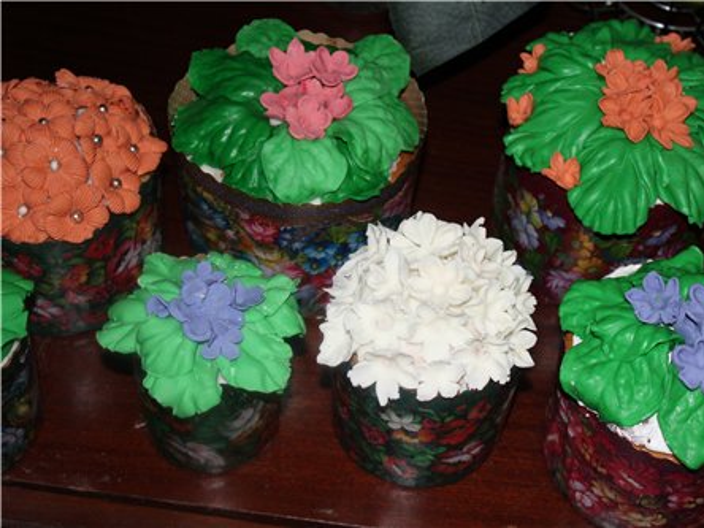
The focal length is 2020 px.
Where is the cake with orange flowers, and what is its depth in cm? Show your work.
Pixel: (614, 148)
Endpoints: (519, 252), (703, 59)
Apparent span = √((703 − 519)² + (252 − 59)²) = 267 px
True span ≈ 12.6 cm
Distance = focal length × true span / apparent span = 2020 × 12.6 / 267 = 95.3 cm
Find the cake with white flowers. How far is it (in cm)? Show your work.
Pixel: (425, 346)
Endpoints: (406, 482), (444, 222)
Apparent span = √((444 − 406)² + (482 − 222)²) = 263 px
True span ≈ 11.6 cm
Distance = focal length × true span / apparent span = 2020 × 11.6 / 263 = 89.1 cm
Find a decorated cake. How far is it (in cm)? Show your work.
Pixel: (297, 146)
Endpoints: (237, 254), (373, 35)
Apparent span = √((373 − 237)² + (254 − 35)²) = 258 px
True span ≈ 12.1 cm
Distance = focal length × true span / apparent span = 2020 × 12.1 / 258 = 94.7 cm
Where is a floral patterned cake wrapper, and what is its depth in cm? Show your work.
Pixel: (295, 224)
Endpoints: (187, 227), (413, 192)
Apparent span = √((413 − 187)² + (227 − 192)²) = 229 px
True span ≈ 10.8 cm
Distance = focal length × true span / apparent span = 2020 × 10.8 / 229 = 95.3 cm
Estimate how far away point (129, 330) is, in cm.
89.2
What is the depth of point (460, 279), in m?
0.89
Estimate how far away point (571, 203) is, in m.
0.94
